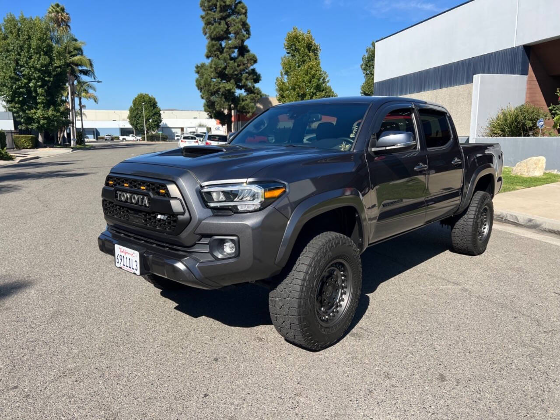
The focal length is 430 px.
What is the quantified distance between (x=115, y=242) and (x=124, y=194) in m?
0.39

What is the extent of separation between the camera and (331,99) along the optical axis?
442 cm

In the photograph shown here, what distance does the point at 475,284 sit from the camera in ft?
14.9

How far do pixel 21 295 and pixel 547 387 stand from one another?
14.4ft

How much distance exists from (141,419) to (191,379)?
0.44 metres

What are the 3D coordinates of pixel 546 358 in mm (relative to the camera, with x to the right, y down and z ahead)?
(1900, 1057, 3082)

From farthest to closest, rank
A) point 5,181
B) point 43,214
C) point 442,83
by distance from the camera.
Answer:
point 442,83 > point 5,181 > point 43,214

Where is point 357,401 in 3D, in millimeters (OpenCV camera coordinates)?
(459, 1139, 2564)

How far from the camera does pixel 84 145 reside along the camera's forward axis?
1953 inches

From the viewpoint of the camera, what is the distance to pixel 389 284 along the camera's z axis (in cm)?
452

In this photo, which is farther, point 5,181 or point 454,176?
point 5,181

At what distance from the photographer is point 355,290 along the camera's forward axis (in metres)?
3.36

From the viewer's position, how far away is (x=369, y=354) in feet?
10.2

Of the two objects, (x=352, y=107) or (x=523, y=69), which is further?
(x=523, y=69)

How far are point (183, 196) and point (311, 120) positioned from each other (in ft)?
5.90

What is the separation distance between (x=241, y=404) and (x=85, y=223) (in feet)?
18.6

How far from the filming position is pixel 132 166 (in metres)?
3.31

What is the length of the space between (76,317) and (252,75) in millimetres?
45207

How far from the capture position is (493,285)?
4527 millimetres

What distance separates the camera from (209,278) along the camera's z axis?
278cm

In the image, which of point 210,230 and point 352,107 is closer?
point 210,230

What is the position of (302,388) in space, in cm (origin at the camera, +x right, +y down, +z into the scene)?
(14, 111, 269)

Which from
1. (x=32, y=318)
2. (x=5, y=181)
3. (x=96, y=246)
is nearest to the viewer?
(x=32, y=318)
